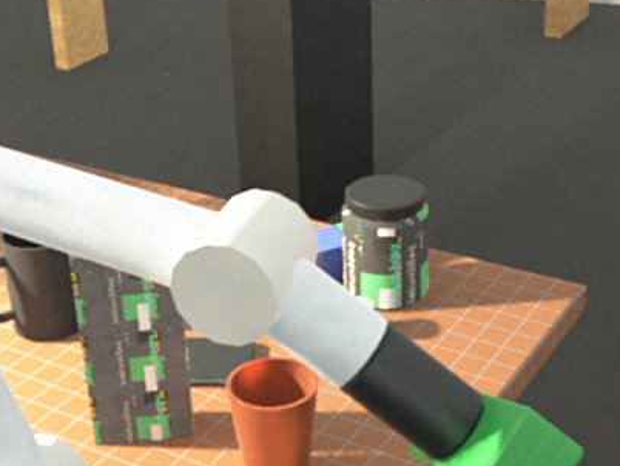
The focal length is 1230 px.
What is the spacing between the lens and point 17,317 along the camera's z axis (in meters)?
1.143

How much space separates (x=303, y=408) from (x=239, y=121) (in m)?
1.889

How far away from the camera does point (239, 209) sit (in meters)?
0.587

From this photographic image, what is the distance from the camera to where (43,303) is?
112.6 centimetres

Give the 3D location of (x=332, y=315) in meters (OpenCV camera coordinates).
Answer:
(0.010, 0.039, 0.577)

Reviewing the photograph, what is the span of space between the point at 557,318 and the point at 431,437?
1.932ft

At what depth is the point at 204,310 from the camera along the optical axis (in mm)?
574

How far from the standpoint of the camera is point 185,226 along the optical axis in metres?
0.583

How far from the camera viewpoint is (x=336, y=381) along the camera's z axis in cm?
58.7

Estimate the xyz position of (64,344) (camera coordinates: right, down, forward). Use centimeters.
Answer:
(-22.8, 10.4, 114.0)

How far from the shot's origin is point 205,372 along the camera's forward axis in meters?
1.076

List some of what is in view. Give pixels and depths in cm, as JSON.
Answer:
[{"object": "box", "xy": [131, 355], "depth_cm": 96.6}, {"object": "jar", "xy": [386, 241], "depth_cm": 113.3}, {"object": "mug", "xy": [31, 290], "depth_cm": 112.0}]

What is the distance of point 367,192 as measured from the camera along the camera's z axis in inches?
45.39
